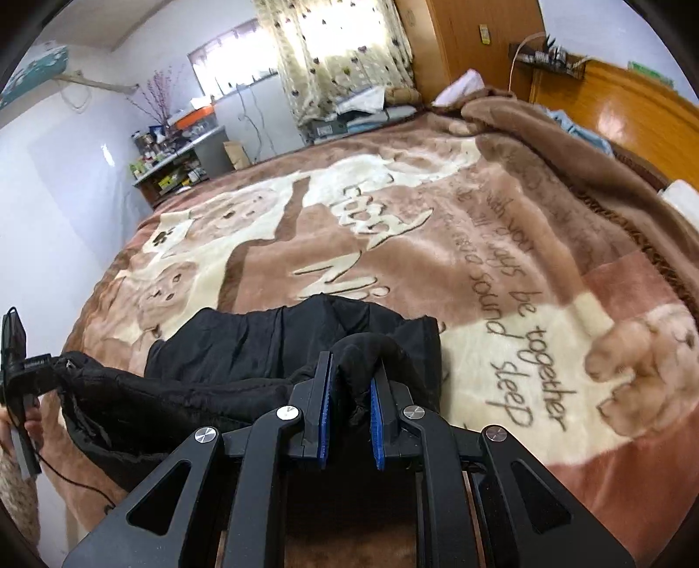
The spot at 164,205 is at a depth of 1.13 m.
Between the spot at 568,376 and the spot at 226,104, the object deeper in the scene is the spot at 226,104.
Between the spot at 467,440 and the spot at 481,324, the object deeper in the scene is the spot at 481,324.
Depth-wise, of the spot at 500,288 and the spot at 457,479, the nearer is the spot at 457,479.
